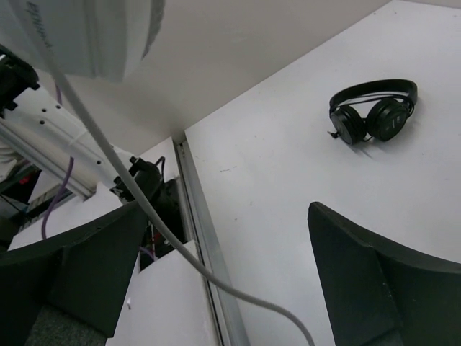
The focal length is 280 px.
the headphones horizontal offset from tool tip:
24.1 centimeters right
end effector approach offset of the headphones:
27.0 centimeters
